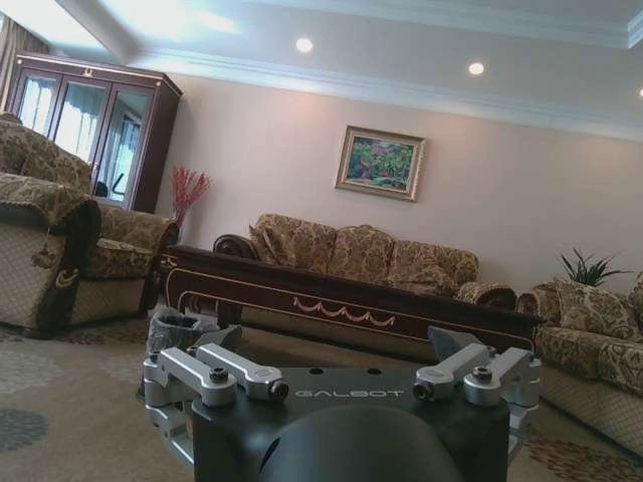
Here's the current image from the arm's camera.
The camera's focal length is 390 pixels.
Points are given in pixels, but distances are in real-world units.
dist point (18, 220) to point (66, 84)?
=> Around 294.2 cm.
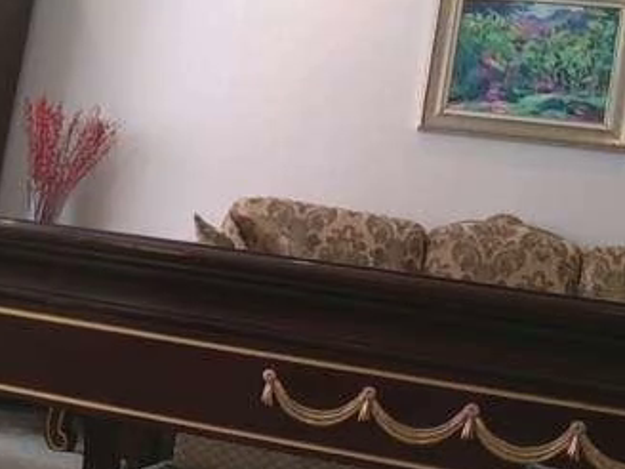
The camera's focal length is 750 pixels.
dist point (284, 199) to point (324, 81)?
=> Around 62.2 cm.
